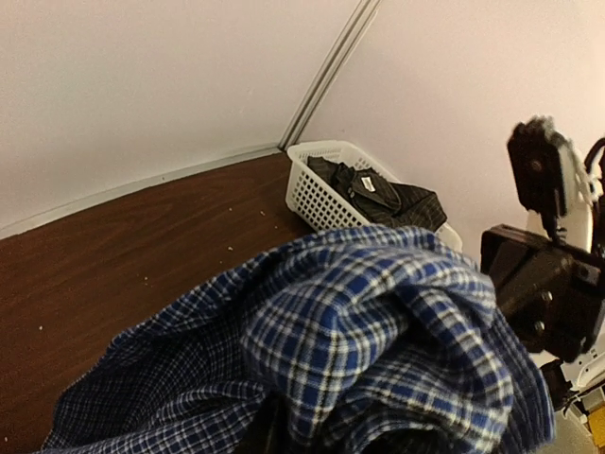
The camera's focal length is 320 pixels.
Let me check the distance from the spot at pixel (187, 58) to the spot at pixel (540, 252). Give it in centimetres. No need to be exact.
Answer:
Straight line: 45 centimetres.
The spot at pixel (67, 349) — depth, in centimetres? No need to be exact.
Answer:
About 24 centimetres from the camera.
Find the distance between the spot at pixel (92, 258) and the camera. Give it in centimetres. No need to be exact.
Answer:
32 centimetres from the camera.
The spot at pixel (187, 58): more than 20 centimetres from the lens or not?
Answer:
yes
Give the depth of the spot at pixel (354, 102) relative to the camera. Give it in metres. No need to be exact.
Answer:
I'd say 0.68 metres.
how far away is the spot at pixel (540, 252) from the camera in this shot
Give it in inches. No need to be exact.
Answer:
About 6 inches from the camera.
